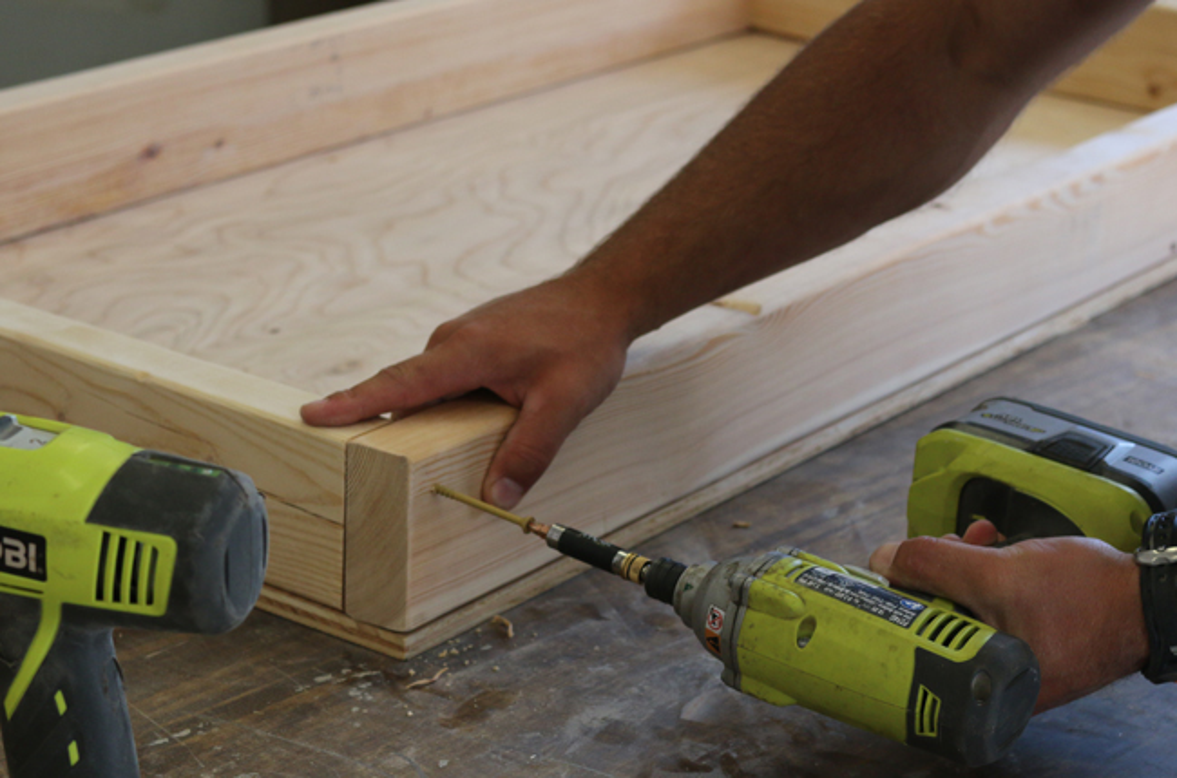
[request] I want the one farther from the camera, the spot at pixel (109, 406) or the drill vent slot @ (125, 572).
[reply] spot at pixel (109, 406)
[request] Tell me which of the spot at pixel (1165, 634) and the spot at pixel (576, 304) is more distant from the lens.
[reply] spot at pixel (576, 304)
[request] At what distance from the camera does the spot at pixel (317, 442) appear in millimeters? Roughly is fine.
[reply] 1110
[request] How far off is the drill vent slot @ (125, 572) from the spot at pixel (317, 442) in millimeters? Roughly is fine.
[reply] 278
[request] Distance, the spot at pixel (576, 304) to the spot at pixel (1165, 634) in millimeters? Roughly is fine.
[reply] 362
